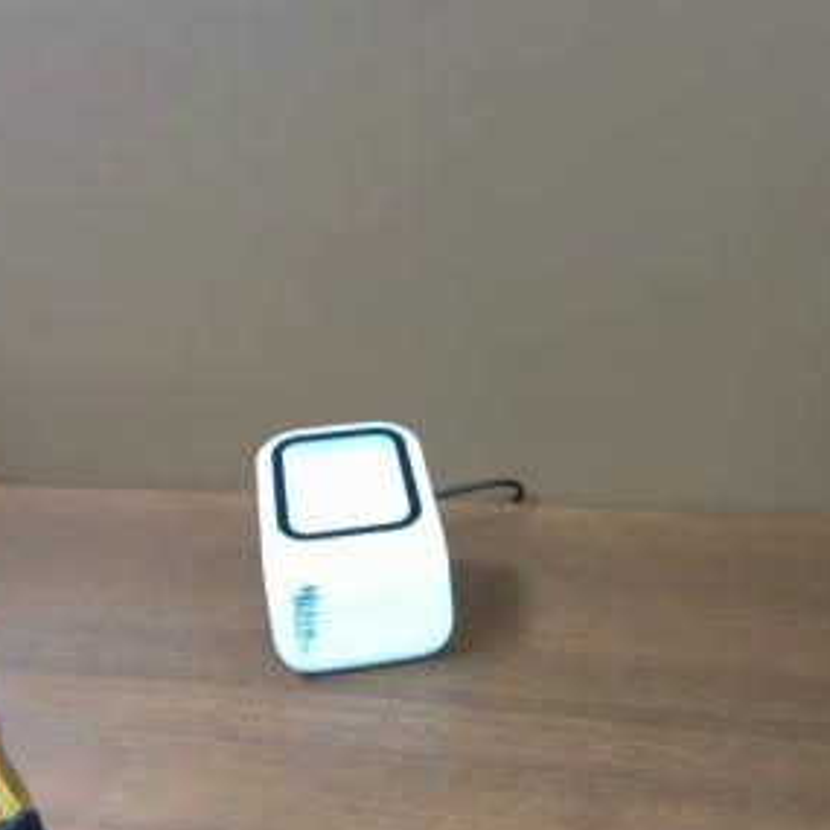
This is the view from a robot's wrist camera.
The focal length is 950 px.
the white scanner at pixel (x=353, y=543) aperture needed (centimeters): 8.7
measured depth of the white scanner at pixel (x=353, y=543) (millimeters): 468
